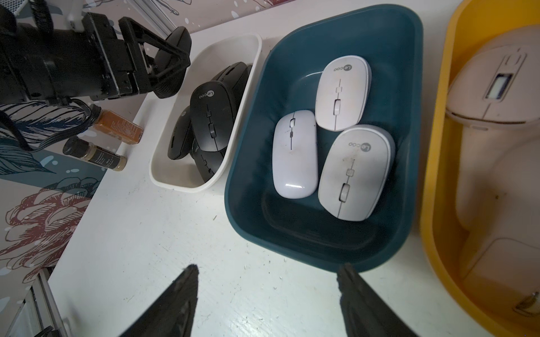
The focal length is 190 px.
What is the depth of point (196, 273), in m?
0.10
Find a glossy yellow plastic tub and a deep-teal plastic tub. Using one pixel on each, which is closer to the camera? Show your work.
Glossy yellow plastic tub: pixel (482, 19), depth ≈ 16.3 cm
Deep-teal plastic tub: pixel (377, 33), depth ≈ 20.2 cm
Compare the depths: 16.3 < 20.2
Answer: glossy yellow plastic tub
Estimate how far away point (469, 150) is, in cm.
15.3
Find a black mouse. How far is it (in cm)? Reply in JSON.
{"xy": [209, 160], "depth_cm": 25.9}
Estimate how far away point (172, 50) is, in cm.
23.3
